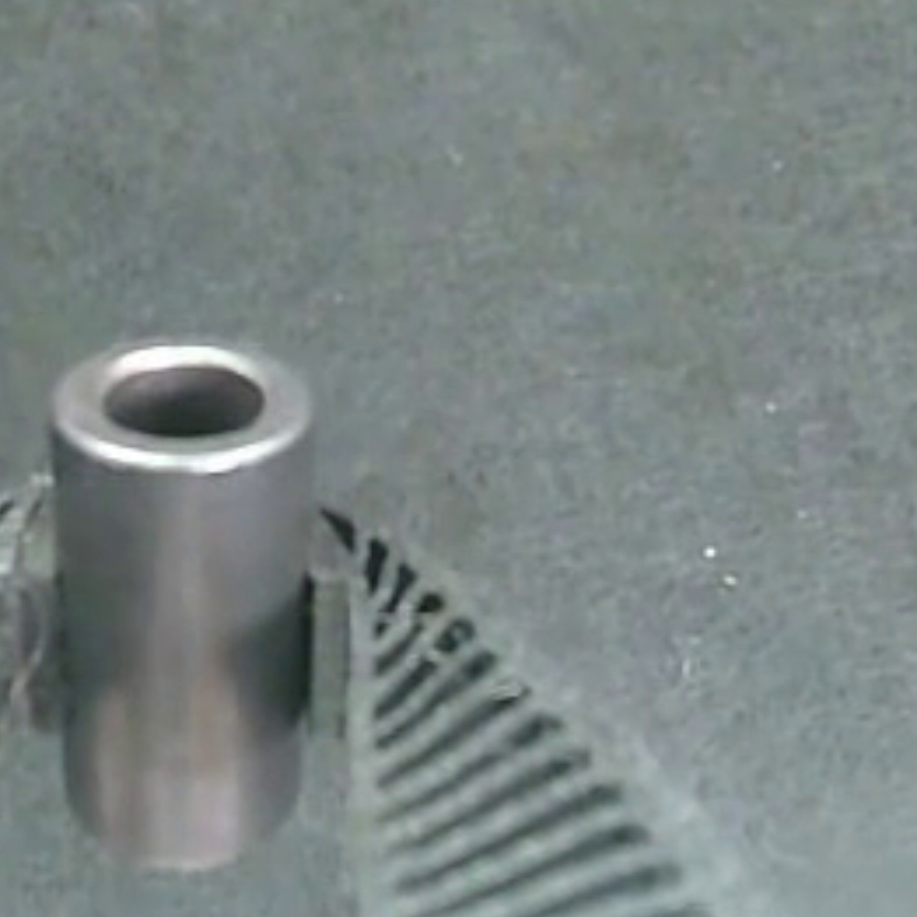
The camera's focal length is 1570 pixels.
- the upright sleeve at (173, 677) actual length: 1.6 in
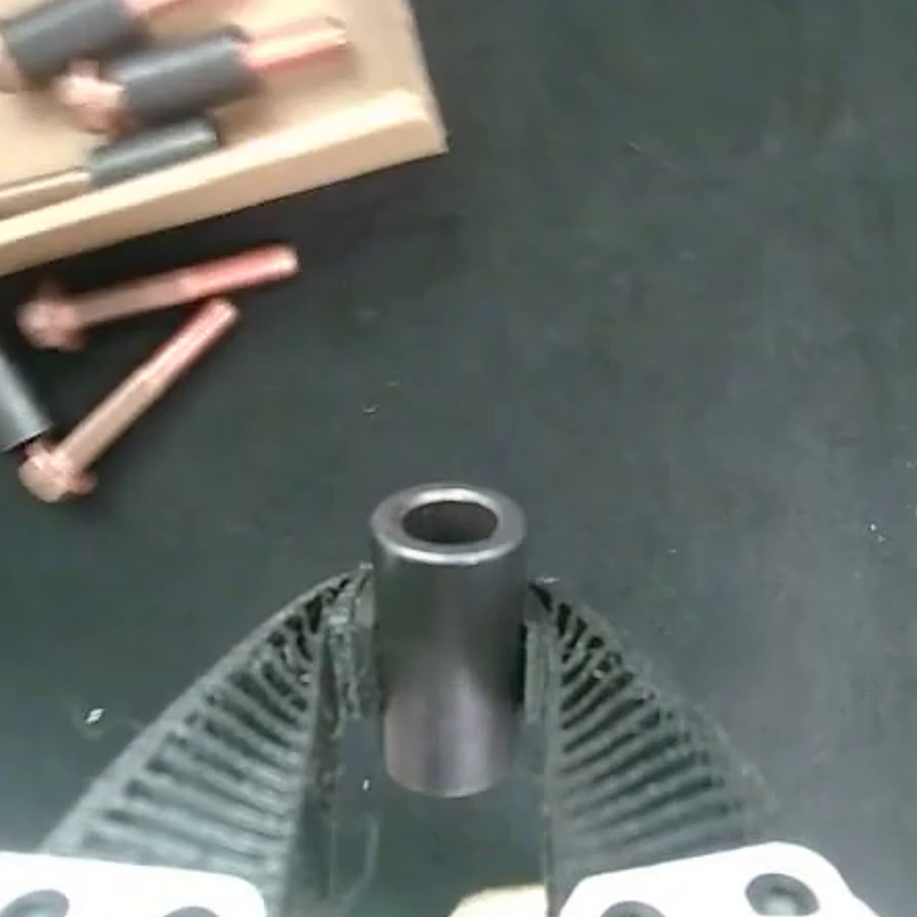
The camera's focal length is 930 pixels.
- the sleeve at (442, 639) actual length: 1.7 in
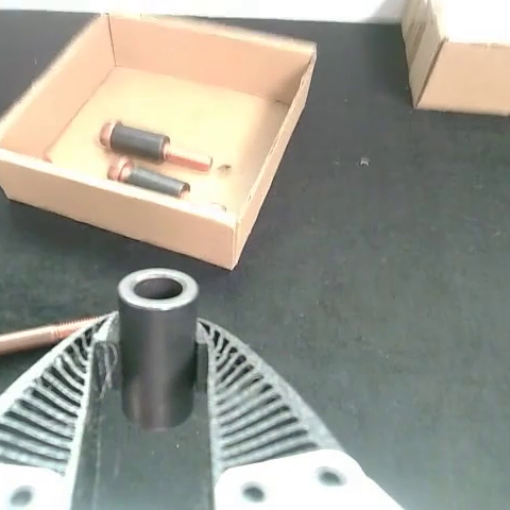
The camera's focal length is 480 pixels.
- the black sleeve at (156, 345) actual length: 1.7 in
